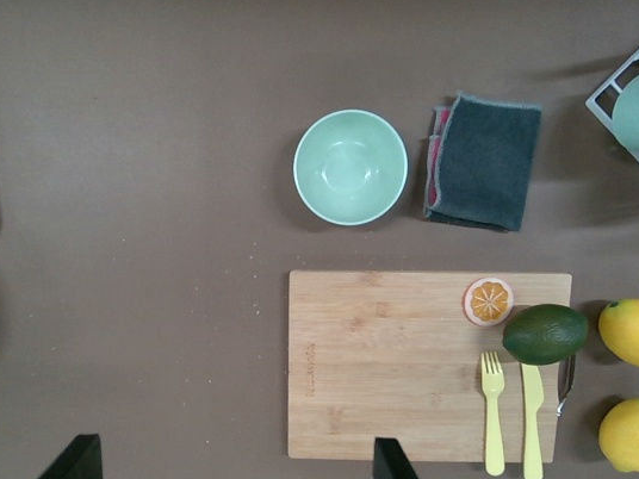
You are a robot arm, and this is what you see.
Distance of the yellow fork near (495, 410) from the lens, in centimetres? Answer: Measured from the camera, the yellow fork near (495, 410) is 55.6 centimetres away.
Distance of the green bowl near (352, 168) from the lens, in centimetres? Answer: Measured from the camera, the green bowl near (352, 168) is 52.6 centimetres away.
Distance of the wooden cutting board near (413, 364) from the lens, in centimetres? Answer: Measured from the camera, the wooden cutting board near (413, 364) is 55.7 centimetres away.
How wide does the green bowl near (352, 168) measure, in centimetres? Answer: The width of the green bowl near (352, 168) is 12.2 centimetres.
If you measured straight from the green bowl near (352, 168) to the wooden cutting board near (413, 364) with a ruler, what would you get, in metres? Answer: The straight-line distance between the green bowl near (352, 168) and the wooden cutting board near (413, 364) is 0.244 metres.
